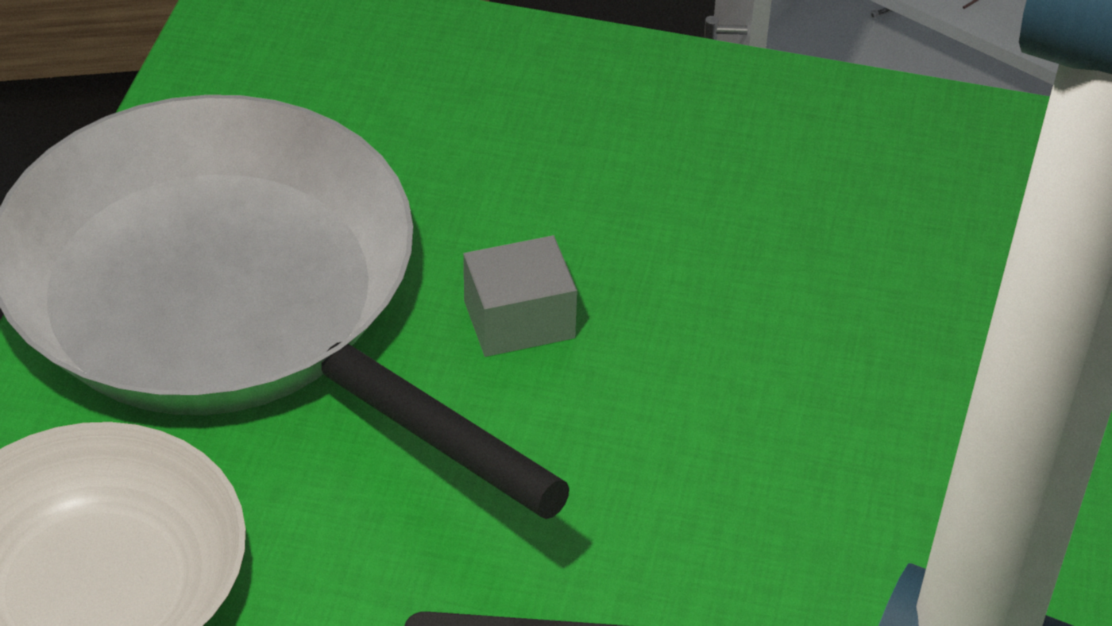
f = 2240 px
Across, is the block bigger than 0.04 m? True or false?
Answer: True.
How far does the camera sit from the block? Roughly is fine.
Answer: Maybe 1.3 m.
